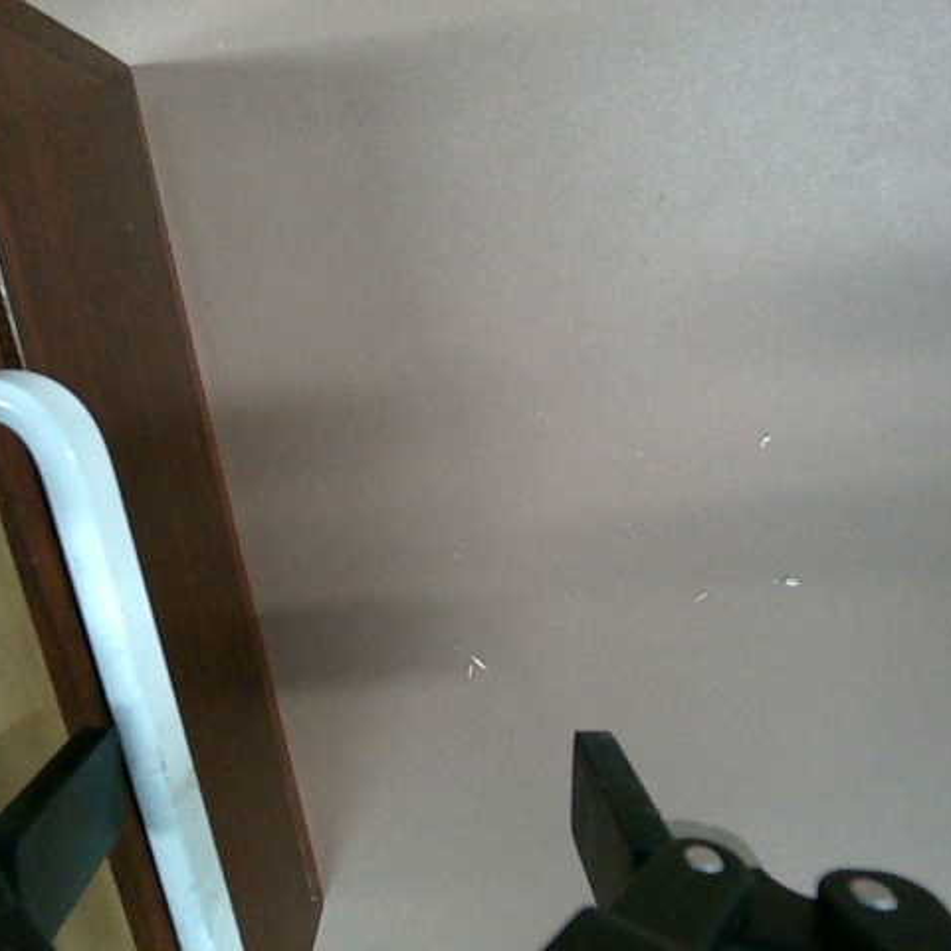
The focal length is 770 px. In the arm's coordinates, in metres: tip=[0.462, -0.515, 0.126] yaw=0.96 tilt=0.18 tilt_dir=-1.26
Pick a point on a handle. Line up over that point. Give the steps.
Handle: pixel (104, 575)
Going straight down, the gripper lands at: (407, 564)
Offset right in the image: about -0.039 m
Offset up in the image: about 0.052 m
Image right, in the arm's axes = (cos(yaw), sin(yaw)) = (cos(0.96), sin(0.96)) = (0.574, 0.819)
Image up, in the arm's axes = (-sin(yaw), cos(yaw)) = (-0.819, 0.574)
Move = offset right * image right + offset up * image up = -0.039 * (0.574, 0.819) + 0.052 * (-0.819, 0.574) = (-0.065, -0.002) m
Target = tip + move = (0.462, -0.515) + (-0.065, -0.002) = (0.397, -0.517) m
Distance to move = sqrt((-0.065)^2 + (-0.002)^2) = 0.065 m
Lined up before moving (within 0.02 m)? 0.065 >= 0.02, so no
